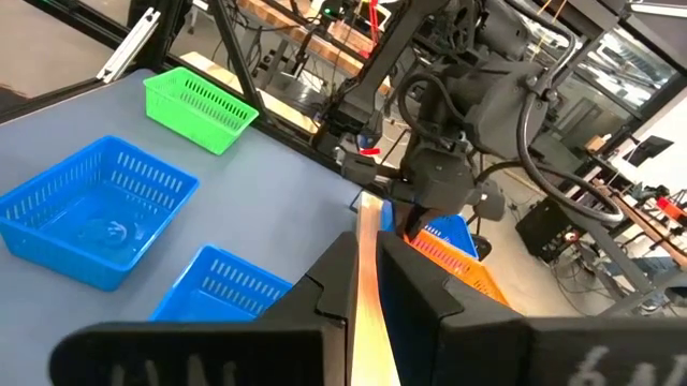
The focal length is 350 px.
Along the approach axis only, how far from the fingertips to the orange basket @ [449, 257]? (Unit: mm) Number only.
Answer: 342
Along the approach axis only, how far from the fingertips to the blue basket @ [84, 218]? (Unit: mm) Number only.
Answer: 227
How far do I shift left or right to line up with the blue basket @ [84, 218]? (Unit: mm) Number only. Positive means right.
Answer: -276
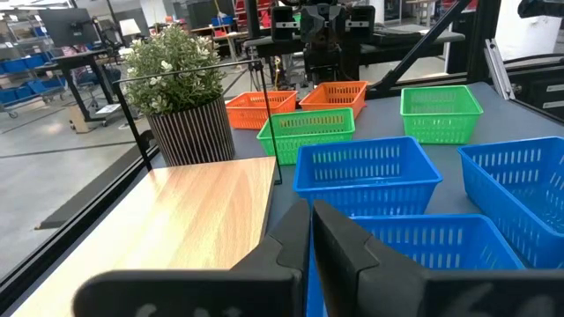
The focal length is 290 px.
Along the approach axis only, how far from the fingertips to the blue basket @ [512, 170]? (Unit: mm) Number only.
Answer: 262
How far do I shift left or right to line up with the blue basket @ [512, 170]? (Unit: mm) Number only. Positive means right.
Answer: 299
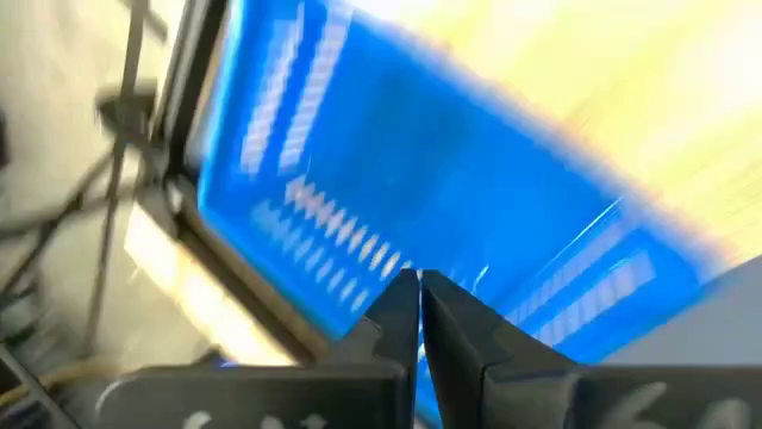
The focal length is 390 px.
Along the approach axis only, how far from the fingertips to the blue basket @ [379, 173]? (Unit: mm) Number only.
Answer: 93
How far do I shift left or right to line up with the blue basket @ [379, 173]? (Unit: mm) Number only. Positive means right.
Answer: -13
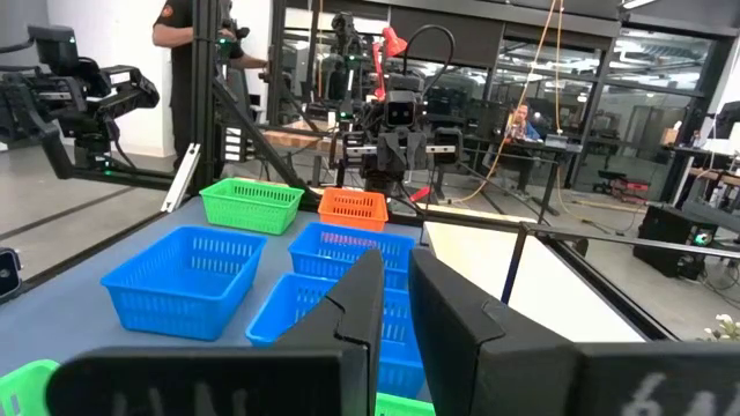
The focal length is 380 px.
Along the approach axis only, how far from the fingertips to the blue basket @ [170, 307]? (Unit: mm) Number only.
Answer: 185
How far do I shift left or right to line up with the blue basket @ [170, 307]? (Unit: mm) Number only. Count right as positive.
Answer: -188
